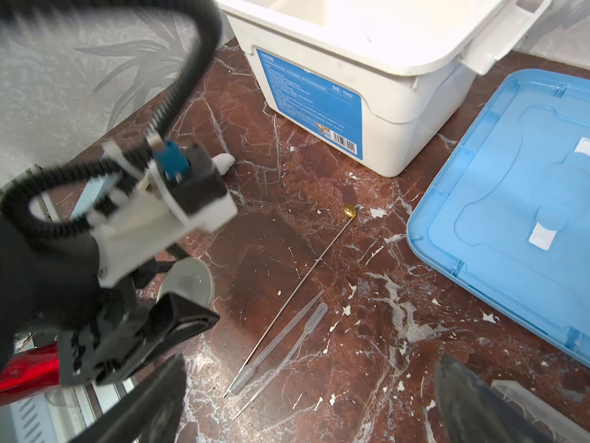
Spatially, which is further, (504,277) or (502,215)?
(502,215)

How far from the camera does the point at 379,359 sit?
0.25 metres

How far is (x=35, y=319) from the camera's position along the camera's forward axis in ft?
0.46

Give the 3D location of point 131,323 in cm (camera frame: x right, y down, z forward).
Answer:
(-9.6, 5.7, 15.2)

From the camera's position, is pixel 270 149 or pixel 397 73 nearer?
pixel 397 73

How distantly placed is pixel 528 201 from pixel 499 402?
0.31 meters

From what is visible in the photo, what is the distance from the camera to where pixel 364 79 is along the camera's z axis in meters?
0.24

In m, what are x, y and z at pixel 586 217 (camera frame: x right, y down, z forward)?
(0.320, -0.004, 0.257)

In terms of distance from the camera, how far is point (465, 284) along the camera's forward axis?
9.68 inches

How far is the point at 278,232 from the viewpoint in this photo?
1.130ft

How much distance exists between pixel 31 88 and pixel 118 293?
58.3 cm

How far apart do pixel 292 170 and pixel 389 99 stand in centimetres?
18.4

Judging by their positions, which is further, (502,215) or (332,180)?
(332,180)

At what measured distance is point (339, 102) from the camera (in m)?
0.29

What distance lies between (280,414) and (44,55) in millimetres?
687

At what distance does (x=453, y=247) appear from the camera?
0.28m

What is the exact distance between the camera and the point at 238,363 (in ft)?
0.92
